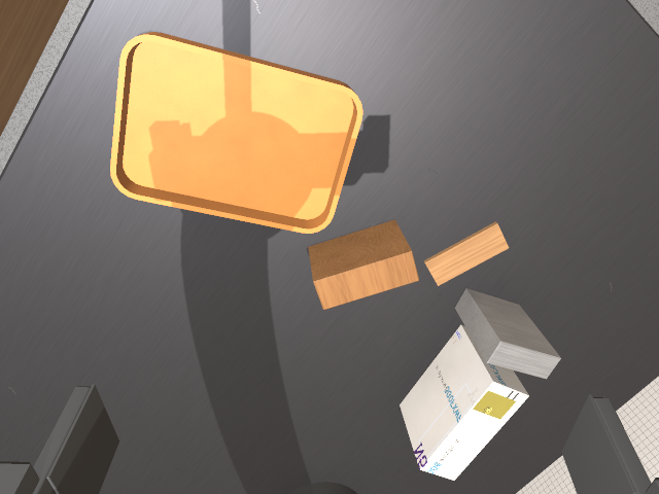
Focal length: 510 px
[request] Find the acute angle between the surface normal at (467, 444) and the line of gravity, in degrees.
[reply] 0
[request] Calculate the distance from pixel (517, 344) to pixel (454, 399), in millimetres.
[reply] 75
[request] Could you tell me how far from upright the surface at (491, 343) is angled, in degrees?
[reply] 1
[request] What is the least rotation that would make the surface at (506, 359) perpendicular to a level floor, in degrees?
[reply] 90
